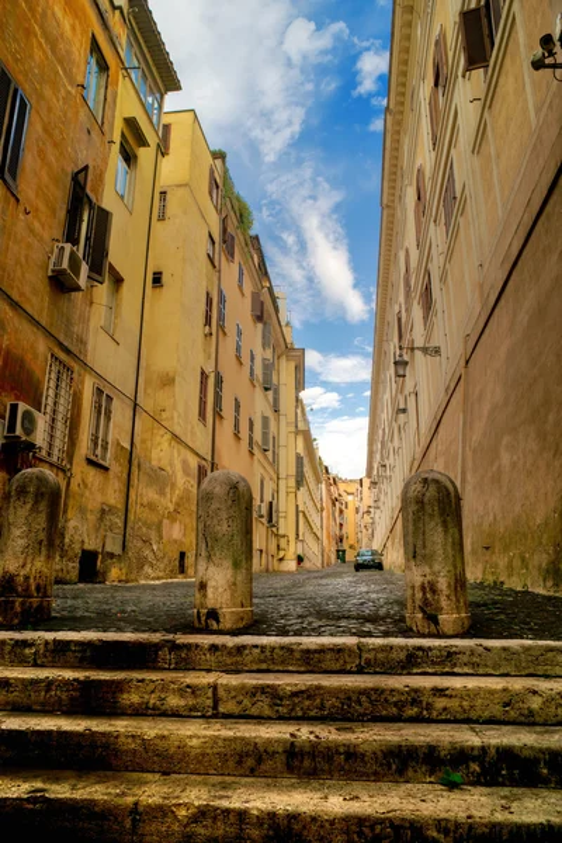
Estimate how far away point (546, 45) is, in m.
4.855
